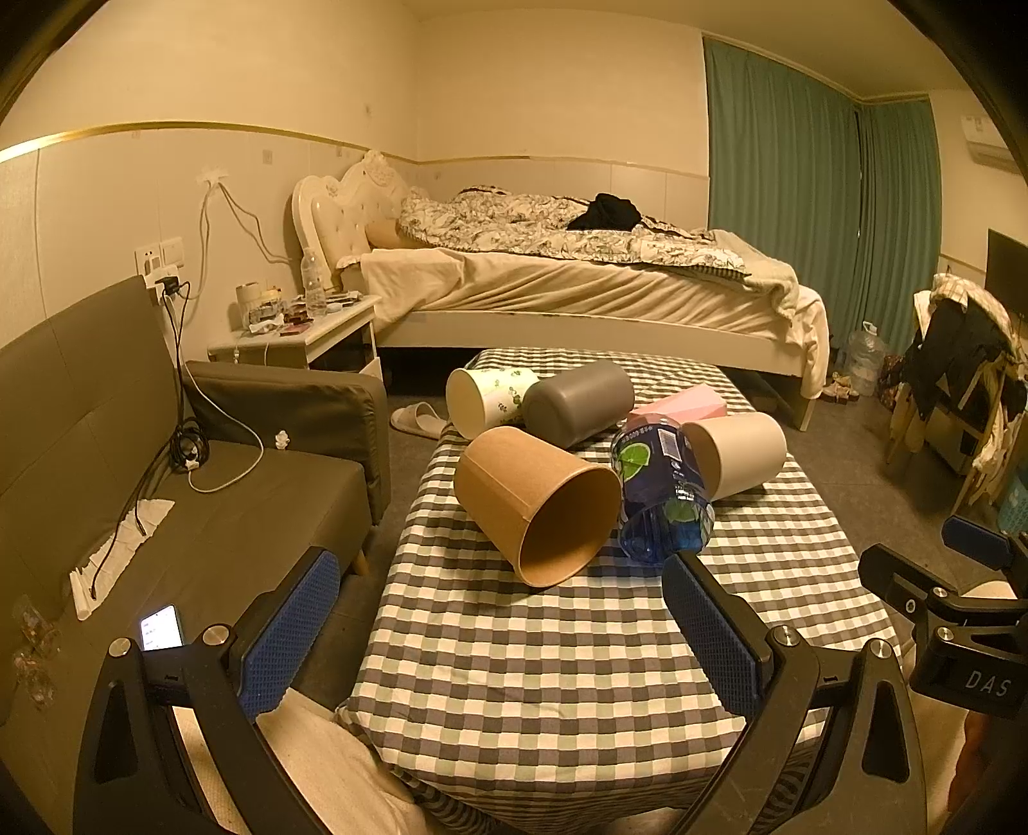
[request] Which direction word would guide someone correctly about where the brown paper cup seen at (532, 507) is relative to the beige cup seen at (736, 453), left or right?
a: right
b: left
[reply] b: left
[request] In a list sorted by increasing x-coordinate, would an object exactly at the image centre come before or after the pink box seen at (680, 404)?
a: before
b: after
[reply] a: before
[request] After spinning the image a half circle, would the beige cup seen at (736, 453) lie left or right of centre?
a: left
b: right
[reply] a: left
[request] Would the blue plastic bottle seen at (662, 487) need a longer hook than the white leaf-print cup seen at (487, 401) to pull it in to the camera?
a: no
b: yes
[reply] a: no
